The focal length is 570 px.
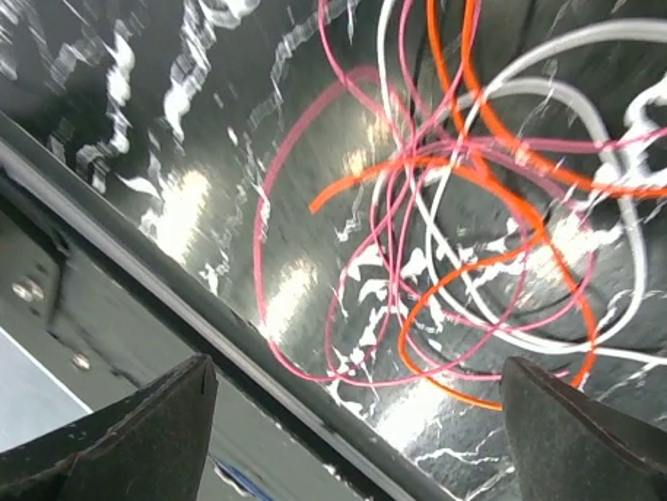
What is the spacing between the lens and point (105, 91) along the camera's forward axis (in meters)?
0.272

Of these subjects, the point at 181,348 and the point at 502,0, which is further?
the point at 181,348

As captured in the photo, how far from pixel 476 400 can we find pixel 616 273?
0.080 meters

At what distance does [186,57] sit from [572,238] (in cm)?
16.7

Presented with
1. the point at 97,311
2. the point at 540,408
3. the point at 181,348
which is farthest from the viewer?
the point at 97,311

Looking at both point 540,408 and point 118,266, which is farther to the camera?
point 118,266

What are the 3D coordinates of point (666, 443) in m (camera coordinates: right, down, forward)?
(0.052, 0.030, 0.084)

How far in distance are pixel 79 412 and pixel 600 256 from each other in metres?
0.361

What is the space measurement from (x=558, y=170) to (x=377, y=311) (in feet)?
0.310

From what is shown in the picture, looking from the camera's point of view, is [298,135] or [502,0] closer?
[502,0]

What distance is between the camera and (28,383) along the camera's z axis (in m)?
0.422

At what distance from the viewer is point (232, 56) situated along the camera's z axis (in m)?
0.229

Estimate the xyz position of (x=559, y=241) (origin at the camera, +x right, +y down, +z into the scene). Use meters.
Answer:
(0.076, -0.003, 0.190)

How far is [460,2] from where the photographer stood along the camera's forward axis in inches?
7.05

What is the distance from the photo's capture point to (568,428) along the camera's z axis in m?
0.097

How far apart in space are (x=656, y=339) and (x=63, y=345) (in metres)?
0.338

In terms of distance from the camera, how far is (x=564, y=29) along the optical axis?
16.7 centimetres

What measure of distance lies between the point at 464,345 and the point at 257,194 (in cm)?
10.7

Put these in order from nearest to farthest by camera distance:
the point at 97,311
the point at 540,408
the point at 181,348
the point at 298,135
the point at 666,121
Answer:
1. the point at 540,408
2. the point at 666,121
3. the point at 298,135
4. the point at 181,348
5. the point at 97,311

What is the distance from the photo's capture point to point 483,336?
0.715 ft

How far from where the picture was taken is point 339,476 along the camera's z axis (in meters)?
0.292

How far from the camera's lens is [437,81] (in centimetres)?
19.2

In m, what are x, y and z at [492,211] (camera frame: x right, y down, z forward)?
(0.056, -0.014, 0.198)
